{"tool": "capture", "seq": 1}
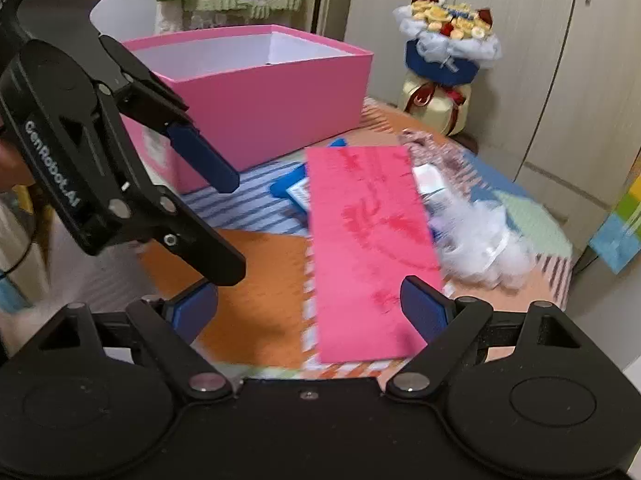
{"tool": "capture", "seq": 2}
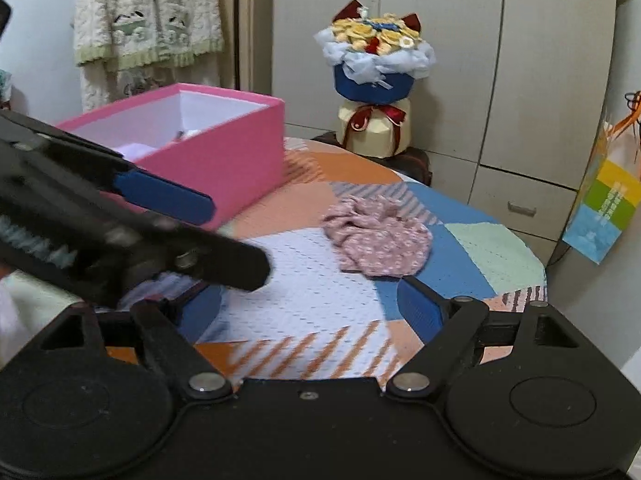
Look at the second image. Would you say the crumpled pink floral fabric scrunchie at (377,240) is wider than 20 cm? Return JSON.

{"result": false}

